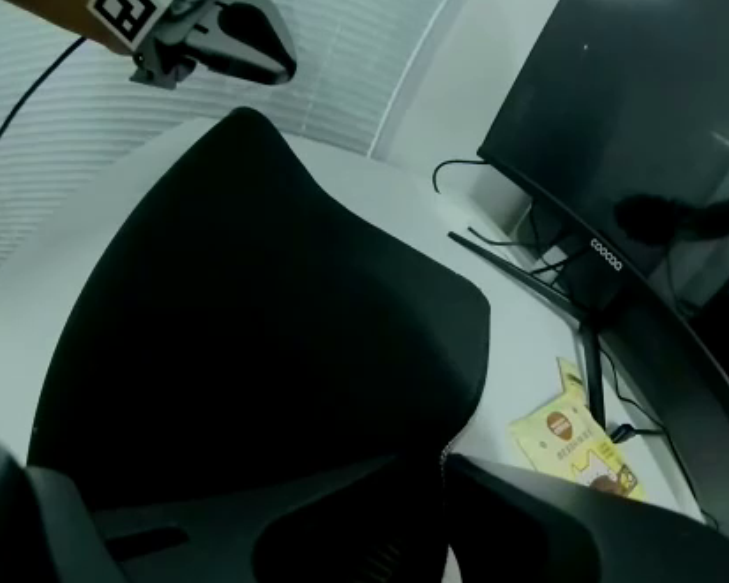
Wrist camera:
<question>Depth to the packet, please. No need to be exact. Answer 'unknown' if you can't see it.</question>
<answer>The camera is 12 cm from the packet.</answer>
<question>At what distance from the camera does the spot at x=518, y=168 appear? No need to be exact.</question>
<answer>It's about 33 cm away.</answer>
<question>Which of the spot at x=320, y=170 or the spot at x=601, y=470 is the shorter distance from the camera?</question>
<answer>Pretty sure it's the spot at x=601, y=470.</answer>
